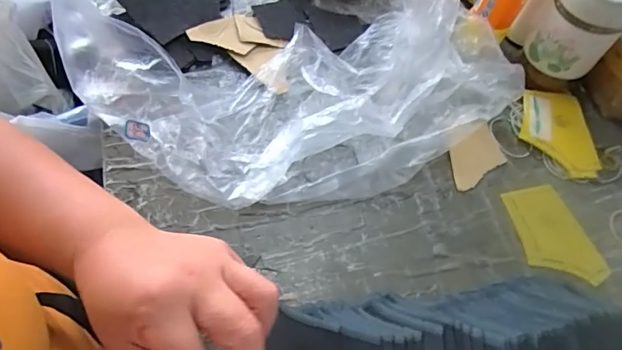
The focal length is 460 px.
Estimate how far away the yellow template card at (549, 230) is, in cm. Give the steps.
Edge pixels: (525, 188), (595, 287)
Actual size ≈ 12.3 cm
Size in pixels = √((595 - 525)² + (287 - 188)²) = 121 px
Distance = focal length · actual size / size in pixels = 460 · 12.3 / 121 = 46.8 cm
